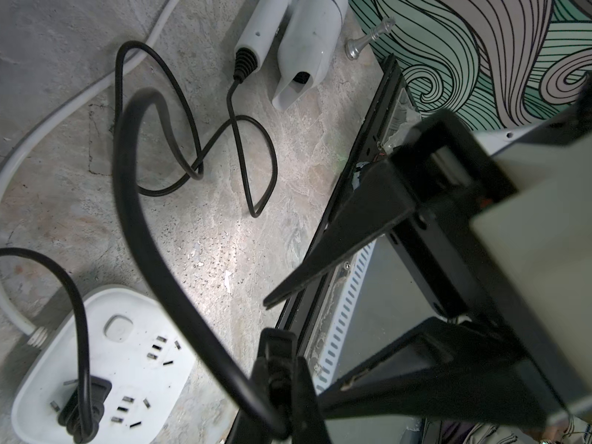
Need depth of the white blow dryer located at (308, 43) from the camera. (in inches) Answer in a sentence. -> In camera coordinates, the white blow dryer has a depth of 10.7 inches.
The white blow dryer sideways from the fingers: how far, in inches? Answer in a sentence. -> For the fingers to line up with the white blow dryer, the hand should shift 1.2 inches right.
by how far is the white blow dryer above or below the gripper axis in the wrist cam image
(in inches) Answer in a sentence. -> In the gripper frame, the vertical correction needed to align with the white blow dryer is 5.2 inches up.
